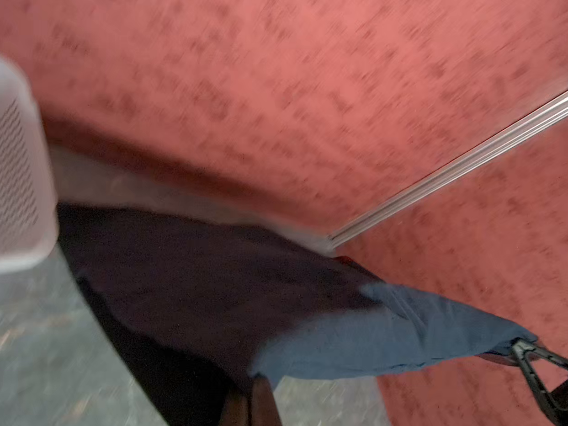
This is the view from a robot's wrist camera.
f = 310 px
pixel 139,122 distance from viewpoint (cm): 48.9
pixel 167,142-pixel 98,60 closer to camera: pixel 98,60
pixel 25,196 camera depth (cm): 32.4
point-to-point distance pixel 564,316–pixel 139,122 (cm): 88.3
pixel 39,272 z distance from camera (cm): 36.8
